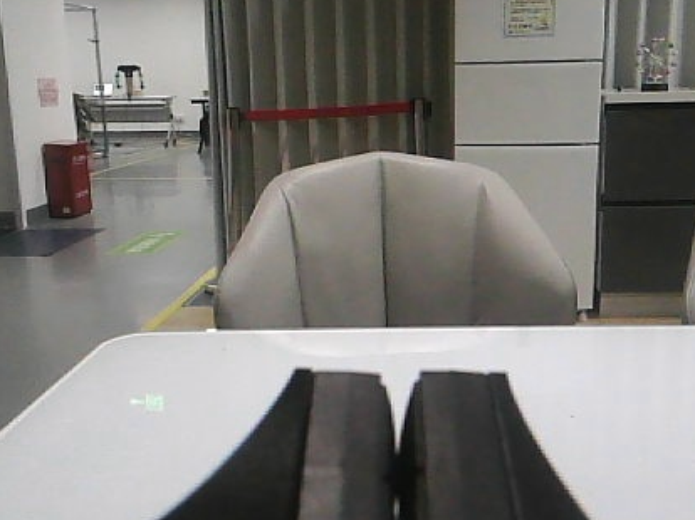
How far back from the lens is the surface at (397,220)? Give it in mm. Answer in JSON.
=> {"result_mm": 1200}
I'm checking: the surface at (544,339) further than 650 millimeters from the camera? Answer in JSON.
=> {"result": true}
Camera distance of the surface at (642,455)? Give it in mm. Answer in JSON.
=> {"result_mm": 607}
